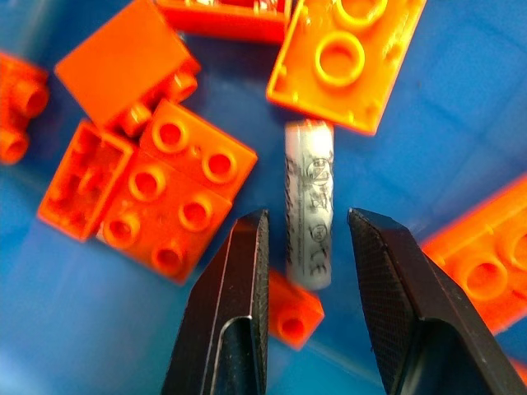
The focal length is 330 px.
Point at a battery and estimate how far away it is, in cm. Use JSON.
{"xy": [310, 201], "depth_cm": 9.4}
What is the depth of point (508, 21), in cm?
9.4
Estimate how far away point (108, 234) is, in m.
0.093
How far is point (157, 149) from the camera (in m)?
0.092
